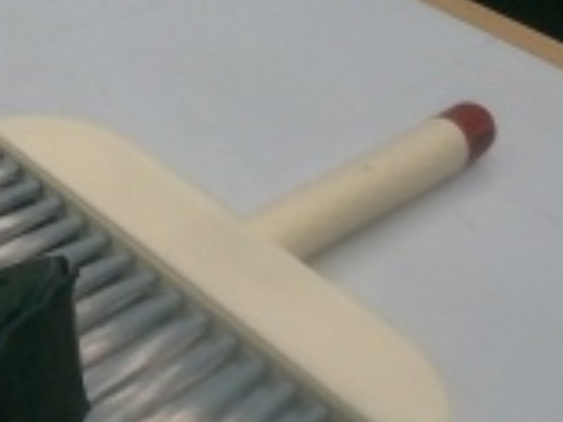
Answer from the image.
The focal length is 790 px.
Estimate the distance that separates pixel (532, 160) and pixel (52, 146). In meters, please.

0.209

In this picture, how far from the camera is pixel (9, 9) (meters)?

0.343

What's the z-distance of pixel (323, 73) from the camera (meters)?

0.363

What's the camera's distance to pixel (156, 376) (meters)?

0.181

Would you say pixel (434, 402) lies more than 0.1 metres from where the camera is? Reply YES or NO.

YES

